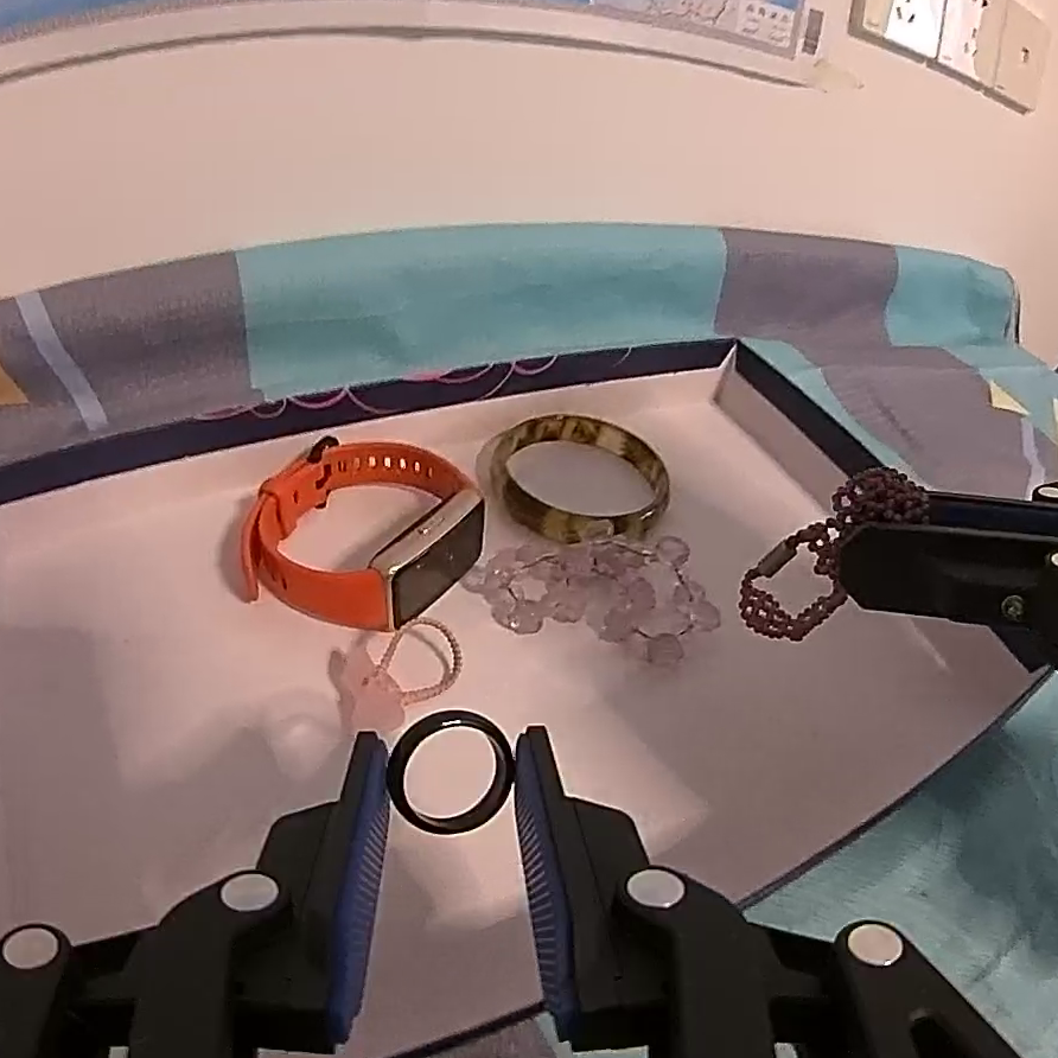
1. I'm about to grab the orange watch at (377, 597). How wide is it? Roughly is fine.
About 65 mm across.
